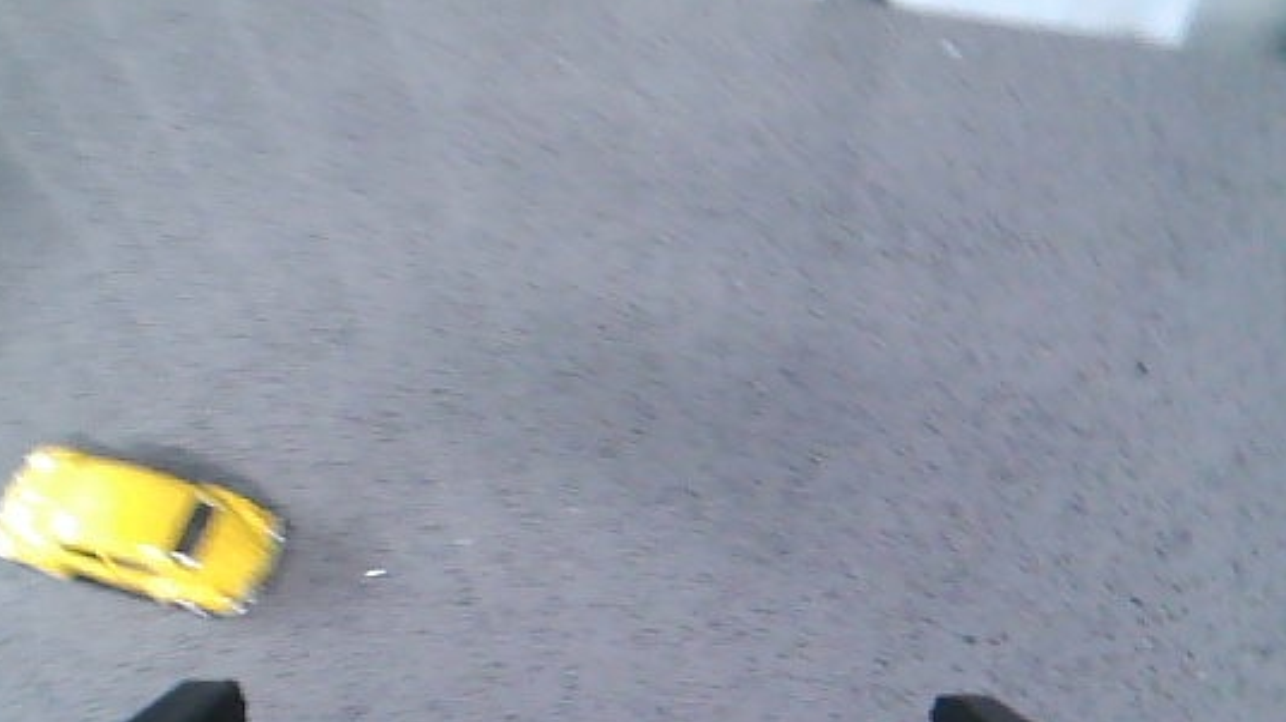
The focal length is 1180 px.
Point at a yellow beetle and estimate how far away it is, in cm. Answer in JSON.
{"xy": [142, 528], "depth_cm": 39.8}
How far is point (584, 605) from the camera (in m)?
0.44
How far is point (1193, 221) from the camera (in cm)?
48.2
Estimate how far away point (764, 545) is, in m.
0.44
